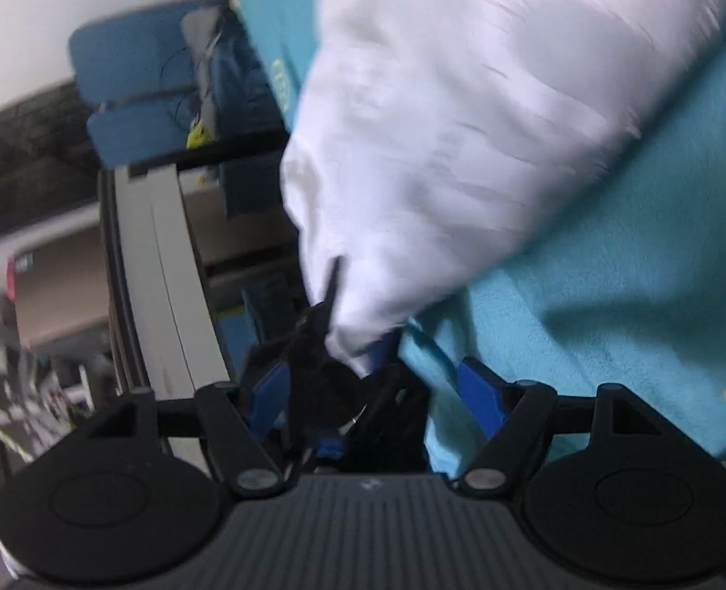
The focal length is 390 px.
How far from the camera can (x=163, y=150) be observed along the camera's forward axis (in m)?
1.420

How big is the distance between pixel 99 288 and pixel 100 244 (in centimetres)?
26.3

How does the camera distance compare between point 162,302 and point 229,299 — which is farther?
point 229,299

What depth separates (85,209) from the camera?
1.814 m

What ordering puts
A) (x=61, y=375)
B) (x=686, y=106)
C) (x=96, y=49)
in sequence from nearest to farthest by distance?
(x=686, y=106)
(x=96, y=49)
(x=61, y=375)

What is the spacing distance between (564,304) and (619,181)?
0.066 m

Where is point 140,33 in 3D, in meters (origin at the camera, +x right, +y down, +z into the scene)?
(-0.788, -0.892, 0.960)

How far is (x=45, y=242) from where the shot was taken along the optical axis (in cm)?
170.6

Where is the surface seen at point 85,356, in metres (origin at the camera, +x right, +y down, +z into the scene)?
(-1.808, 0.423, 2.044)

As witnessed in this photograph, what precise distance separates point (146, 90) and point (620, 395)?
5.367 ft

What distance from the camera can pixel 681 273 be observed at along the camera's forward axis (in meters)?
0.106

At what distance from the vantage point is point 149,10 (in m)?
0.899

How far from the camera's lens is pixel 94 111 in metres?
1.171

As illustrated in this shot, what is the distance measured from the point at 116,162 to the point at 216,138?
699mm

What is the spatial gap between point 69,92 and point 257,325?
1.433 meters

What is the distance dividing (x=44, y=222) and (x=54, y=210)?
0.134m

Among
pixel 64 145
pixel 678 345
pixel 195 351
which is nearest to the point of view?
pixel 678 345

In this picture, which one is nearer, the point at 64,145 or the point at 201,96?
the point at 201,96

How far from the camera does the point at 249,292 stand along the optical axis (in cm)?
187.4

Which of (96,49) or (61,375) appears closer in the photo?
(96,49)

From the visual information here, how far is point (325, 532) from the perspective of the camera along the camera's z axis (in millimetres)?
47

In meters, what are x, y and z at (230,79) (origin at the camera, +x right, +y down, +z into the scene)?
(-0.383, -0.607, 0.941)

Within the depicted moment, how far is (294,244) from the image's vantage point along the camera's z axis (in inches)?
65.71
